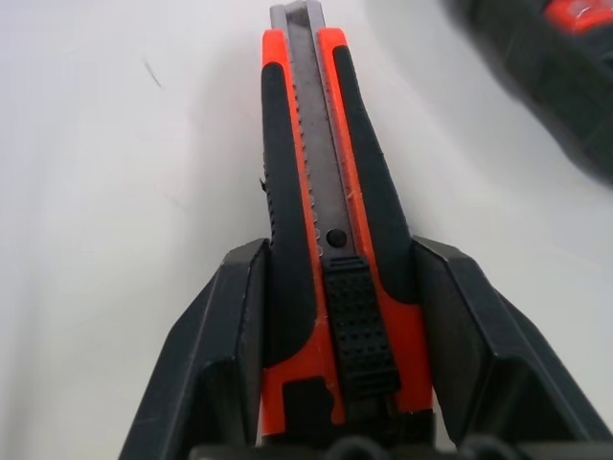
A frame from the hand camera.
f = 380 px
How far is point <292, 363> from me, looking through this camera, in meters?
0.079 meters

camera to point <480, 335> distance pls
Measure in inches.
2.4 inches

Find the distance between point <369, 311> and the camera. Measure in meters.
0.082 meters

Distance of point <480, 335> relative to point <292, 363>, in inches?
1.5 inches

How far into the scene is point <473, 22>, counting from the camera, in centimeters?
14.8 centimeters

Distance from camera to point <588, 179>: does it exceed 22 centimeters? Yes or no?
No

